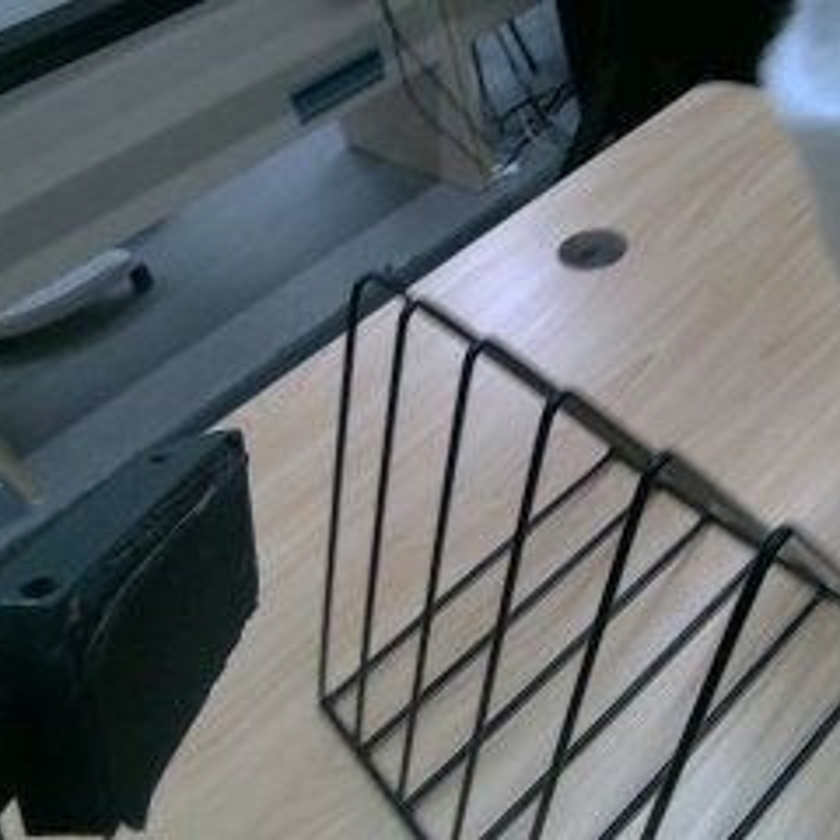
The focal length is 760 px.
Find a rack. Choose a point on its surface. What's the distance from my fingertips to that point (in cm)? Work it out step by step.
Where the fingertips would meet: pixel (559, 470), depth ≈ 11.4 cm
Rack: pixel (558, 652), depth ≈ 33.1 cm
Forward = object depth − fingertip depth = 33.1 − 11.4 = 21.7 cm
Right of the fingertips ≈ 1.8 cm
Down from the fingertips ≈ 9.4 cm
Straight-line distance = √(forward² + right² + down²) = √(21.7² + 1.8² + 9.4²) = 23.7 cm
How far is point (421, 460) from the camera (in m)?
0.43
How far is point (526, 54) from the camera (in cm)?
197.9
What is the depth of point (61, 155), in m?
1.20
